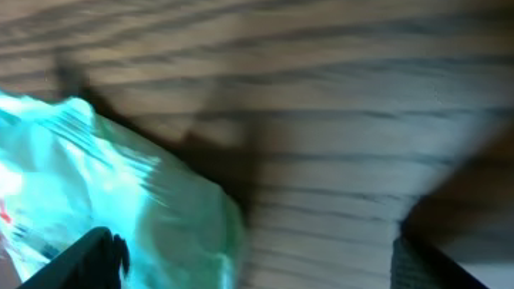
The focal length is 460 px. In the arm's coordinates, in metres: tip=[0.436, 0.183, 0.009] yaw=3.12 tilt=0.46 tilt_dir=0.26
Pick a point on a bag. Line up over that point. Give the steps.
Bag: at (77, 177)
Going straight down, the gripper lands at: (296, 203)
Offset right in the image ≈ -0.052 m
Offset up in the image ≈ 0.000 m
Image right, in the arm's axes = (cos(yaw), sin(yaw)) = (cos(3.12), sin(3.12)) = (-1.000, 0.022)
Image up, in the arm's axes = (-sin(yaw), cos(yaw)) = (-0.022, -1.000)
Move = offset right × image right + offset up × image up = -0.052 × (-1.000, 0.022) + 0.000 × (-0.022, -1.000) = (0.052, -0.001) m
New position = tip + move = (0.436, 0.183) + (0.052, -0.001) = (0.488, 0.182) m
Distance to move = √(0.052² + (-0.001)²) = 0.052 m
Lined up before moving (within 0.02 m)? 0.052 ≥ 0.02, so no
